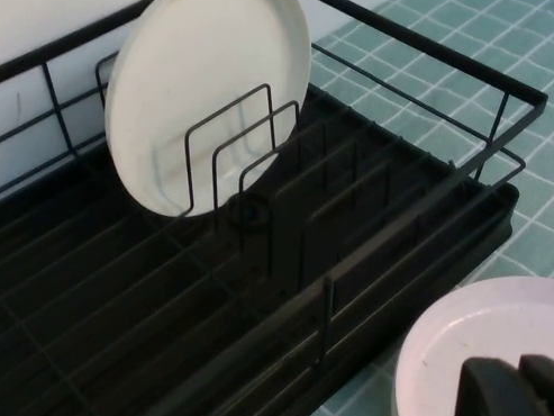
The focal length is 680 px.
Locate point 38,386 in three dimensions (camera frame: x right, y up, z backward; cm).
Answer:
(-16.6, -12.5, -47.1)

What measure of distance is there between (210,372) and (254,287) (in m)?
0.186

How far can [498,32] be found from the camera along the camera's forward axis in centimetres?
81.7

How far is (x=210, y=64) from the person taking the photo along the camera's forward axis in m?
0.508

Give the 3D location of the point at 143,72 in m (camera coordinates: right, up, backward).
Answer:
(-0.091, 0.092, -0.465)

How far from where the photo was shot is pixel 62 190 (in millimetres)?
613

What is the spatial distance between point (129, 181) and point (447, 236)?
25.3 centimetres

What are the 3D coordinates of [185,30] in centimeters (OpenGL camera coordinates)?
(-6.3, 12.2, -47.5)

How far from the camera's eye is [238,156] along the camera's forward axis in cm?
57.6

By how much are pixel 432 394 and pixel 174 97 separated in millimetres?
275

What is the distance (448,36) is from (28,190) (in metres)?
0.502

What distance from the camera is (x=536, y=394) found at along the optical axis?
0.099 meters

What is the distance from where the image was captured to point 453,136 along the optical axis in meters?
0.684

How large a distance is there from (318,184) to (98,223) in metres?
0.196

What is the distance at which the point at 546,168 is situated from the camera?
2.148ft

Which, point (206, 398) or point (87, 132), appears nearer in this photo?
point (206, 398)

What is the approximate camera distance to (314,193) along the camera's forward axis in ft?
1.986

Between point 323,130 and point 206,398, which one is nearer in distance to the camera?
point 206,398

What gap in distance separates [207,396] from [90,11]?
0.311 metres

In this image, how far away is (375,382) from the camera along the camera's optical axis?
50.0cm
